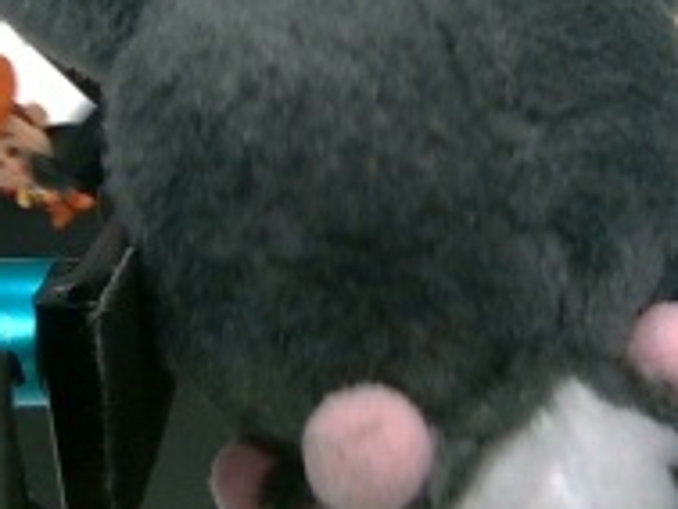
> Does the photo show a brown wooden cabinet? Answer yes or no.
no
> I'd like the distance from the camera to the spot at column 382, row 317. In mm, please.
67mm
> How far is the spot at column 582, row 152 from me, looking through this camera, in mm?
67mm
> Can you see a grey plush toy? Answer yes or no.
yes
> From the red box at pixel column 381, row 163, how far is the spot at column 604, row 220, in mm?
no red box visible
